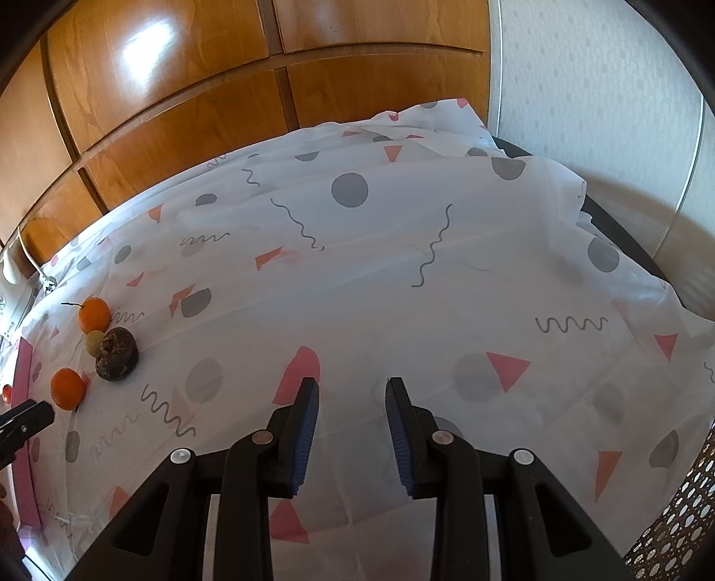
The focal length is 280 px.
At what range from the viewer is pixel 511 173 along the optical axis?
0.562ft

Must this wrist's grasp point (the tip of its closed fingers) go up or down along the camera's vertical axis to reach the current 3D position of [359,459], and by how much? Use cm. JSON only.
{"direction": "down", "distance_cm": 3.3}

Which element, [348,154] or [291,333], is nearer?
[291,333]

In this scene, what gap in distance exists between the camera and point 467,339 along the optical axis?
14.9cm

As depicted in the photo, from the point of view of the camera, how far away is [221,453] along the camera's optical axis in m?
0.07

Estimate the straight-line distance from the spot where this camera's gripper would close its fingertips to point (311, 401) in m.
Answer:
0.03

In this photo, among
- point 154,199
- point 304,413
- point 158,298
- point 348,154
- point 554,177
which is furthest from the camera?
point 154,199

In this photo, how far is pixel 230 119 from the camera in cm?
31.5

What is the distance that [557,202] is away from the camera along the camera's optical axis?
0.535ft

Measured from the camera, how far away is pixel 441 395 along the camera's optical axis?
0.432 feet

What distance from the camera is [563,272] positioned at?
6.66 inches

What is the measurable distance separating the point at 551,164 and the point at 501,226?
0.07m

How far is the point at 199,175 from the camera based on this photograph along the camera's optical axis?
330 mm

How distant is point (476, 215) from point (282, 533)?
0.803ft

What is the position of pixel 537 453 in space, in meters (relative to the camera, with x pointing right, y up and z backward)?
(0.095, -0.072, -0.102)

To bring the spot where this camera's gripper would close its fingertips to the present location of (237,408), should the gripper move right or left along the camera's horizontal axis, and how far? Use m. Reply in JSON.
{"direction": "left", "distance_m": 0.065}

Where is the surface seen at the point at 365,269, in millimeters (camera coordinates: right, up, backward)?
(10, 30, -190)

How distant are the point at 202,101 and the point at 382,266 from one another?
38.3cm

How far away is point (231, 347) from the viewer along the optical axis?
0.17 m

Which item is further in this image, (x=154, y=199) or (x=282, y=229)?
(x=154, y=199)

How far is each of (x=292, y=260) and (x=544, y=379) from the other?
19.2cm

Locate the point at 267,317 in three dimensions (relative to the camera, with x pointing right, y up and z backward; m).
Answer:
(-0.055, -0.003, -0.175)

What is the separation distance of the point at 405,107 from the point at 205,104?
0.32 metres

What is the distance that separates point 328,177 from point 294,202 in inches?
1.49

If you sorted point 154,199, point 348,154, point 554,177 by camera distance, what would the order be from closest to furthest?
point 554,177, point 348,154, point 154,199

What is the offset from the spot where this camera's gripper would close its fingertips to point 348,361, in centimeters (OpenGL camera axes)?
(-0.3, 0.9, -2.1)

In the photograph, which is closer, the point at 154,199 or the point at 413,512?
the point at 413,512
